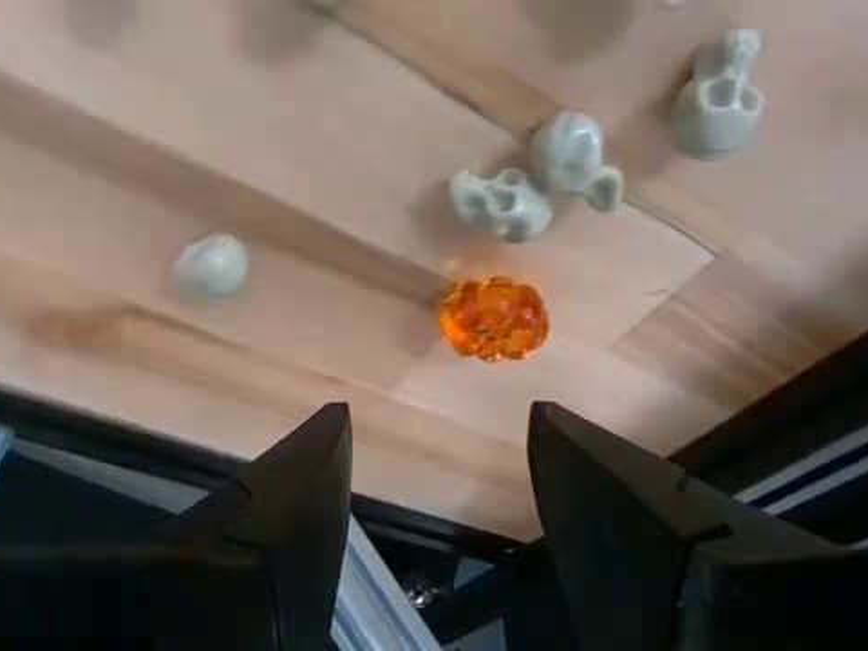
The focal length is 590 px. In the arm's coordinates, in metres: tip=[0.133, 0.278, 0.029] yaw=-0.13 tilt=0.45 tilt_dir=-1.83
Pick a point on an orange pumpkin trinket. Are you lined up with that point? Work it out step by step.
Orange pumpkin trinket: pixel (492, 317)
Going straight down, the gripper lands at: (449, 330)
Error right in the image ≈ 0.009 m
Error up in the image ≈ 0.004 m
Image right, in the arm's axes = (cos(yaw), sin(yaw)) = (cos(-0.13), sin(-0.13)) = (0.992, -0.130)
Image up, in the arm's axes = (-sin(yaw), cos(yaw)) = (0.130, 0.992)
Move = error right × image right + error up × image up = 0.009 × (0.992, -0.130) + 0.004 × (0.130, 0.992) = (0.009, 0.003) m
Goal = tip + move = (0.133, 0.278) + (0.009, 0.003) = (0.142, 0.281) m
Distance to move = √(0.009² + 0.003²) = 0.009 m
Lined up (within 0.02 m)? 0.009 < 0.02, so yes
